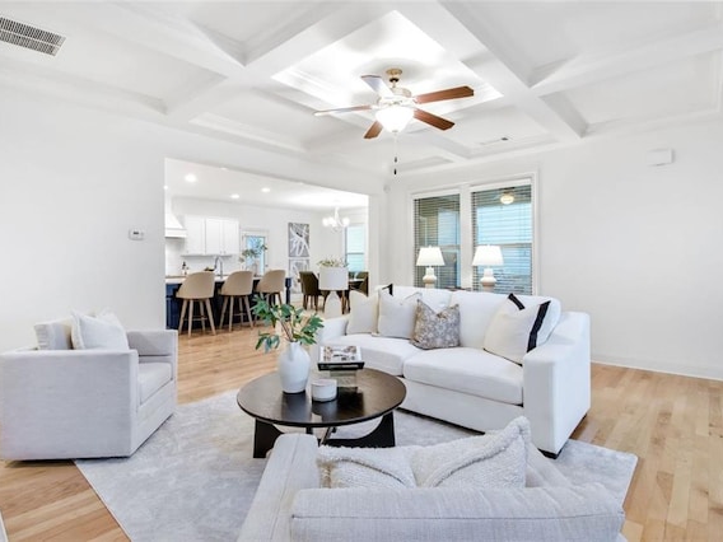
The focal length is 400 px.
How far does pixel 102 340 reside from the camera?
2.49 m

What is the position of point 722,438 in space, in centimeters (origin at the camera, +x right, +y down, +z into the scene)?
(237, 110, 263)

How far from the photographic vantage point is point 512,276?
545cm

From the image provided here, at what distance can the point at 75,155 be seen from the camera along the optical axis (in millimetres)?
3471

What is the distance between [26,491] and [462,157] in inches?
203

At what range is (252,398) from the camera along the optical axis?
2.21 meters

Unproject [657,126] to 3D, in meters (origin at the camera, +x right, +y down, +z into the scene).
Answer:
(3.05, -1.49, 4.14)

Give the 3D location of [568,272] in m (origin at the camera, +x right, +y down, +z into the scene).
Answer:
(2.51, 0.02, 4.87)

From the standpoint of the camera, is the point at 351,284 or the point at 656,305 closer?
the point at 656,305

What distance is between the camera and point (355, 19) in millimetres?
2219

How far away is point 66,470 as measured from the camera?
7.40ft

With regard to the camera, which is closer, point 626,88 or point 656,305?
point 626,88

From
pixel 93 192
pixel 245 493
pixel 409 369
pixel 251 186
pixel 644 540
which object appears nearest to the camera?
pixel 644 540

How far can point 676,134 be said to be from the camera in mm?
4140

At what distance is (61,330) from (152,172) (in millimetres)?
2013

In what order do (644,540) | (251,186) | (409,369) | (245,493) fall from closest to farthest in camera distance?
1. (644,540)
2. (245,493)
3. (409,369)
4. (251,186)

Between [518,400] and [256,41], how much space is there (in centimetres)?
282

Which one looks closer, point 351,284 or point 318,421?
point 318,421

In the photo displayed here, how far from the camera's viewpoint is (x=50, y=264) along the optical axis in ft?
11.0

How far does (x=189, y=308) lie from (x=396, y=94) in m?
4.93

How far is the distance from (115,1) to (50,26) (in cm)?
76

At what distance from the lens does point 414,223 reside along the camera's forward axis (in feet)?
21.2

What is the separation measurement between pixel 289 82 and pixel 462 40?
54.5 inches
